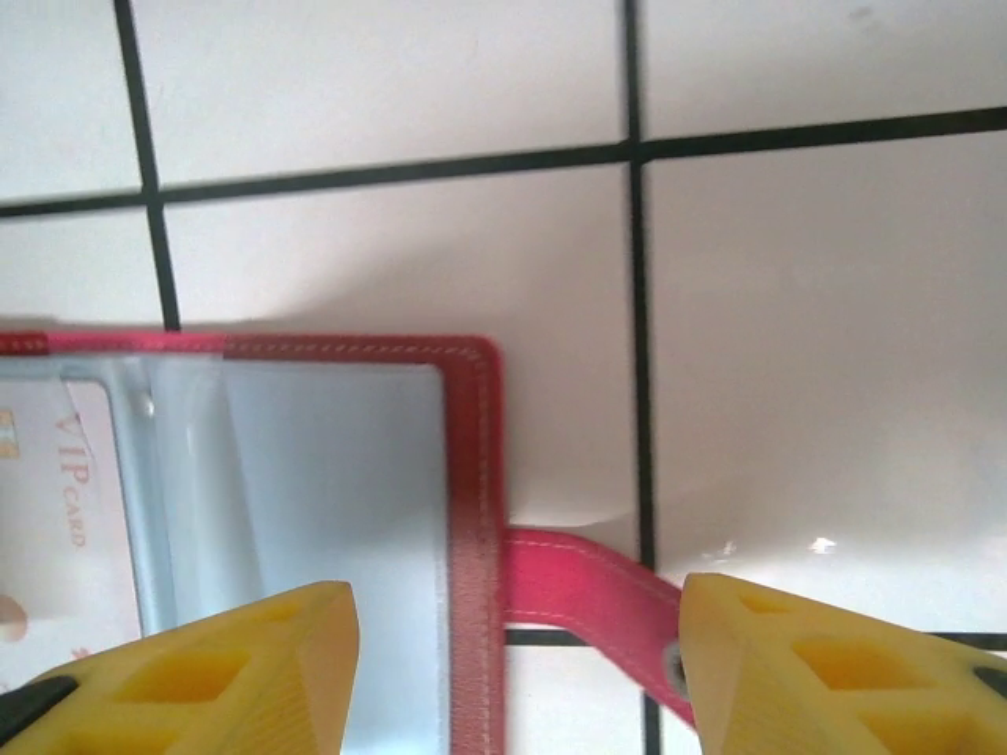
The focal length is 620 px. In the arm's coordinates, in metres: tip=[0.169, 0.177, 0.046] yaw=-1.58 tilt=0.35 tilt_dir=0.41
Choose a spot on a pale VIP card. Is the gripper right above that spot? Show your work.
Pale VIP card: at (68, 590)
Spot straight below the gripper: (542, 520)
Offset right in the picture ~ -0.107 m
Offset up in the picture ~ -0.017 m
Picture right, in the arm's axes = (cos(yaw), sin(yaw)) = (cos(-1.58), sin(-1.58)) = (-0.009, -1.000)
Picture up, in the arm's axes = (-sin(yaw), cos(yaw)) = (1.000, -0.009)
Move = offset right * picture right + offset up * picture up = -0.107 * (-0.009, -1.000) + (-0.017) * (1.000, -0.009) = (-0.016, 0.107) m
Target = tip + move = (0.169, 0.177) + (-0.016, 0.107) = (0.153, 0.284) m
Length of the move = sqrt((-0.016)**2 + 0.107**2) = 0.108 m
Lined up (within 0.02 m)? 0.108 >= 0.02, so no
